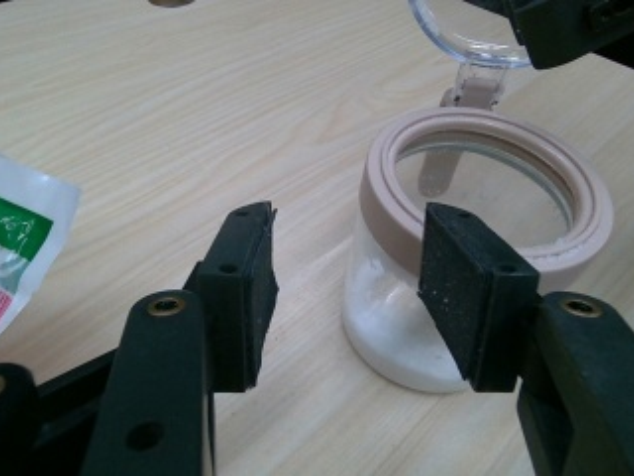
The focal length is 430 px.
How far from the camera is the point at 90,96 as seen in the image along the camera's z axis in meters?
0.318

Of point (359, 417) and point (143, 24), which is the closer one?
point (359, 417)

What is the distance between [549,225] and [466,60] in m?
0.071

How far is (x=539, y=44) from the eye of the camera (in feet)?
0.440

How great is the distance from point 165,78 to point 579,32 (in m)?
0.296

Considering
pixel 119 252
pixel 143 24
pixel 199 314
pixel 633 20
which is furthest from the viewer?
pixel 143 24

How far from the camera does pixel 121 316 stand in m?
0.204

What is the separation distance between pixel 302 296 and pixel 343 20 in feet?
1.053

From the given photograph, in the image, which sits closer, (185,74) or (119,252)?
(119,252)

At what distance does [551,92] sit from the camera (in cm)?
35.6

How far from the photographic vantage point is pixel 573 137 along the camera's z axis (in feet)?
1.038

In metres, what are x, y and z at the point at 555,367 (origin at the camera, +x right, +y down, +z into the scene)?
(0.036, 0.020, 0.065)

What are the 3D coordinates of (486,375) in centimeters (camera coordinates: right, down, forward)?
(3.2, 2.6, 8.1)

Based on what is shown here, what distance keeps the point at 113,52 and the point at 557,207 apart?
364 mm

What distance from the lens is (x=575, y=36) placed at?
0.131m

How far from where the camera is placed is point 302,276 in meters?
0.223

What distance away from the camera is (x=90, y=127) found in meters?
0.294

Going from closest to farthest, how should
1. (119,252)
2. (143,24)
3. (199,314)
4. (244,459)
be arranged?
1. (199,314)
2. (244,459)
3. (119,252)
4. (143,24)

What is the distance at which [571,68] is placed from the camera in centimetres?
38.5

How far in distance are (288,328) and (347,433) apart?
54 millimetres

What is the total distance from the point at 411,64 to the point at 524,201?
10.11 inches

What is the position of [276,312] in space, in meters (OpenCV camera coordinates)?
(-0.020, 0.036, 0.209)
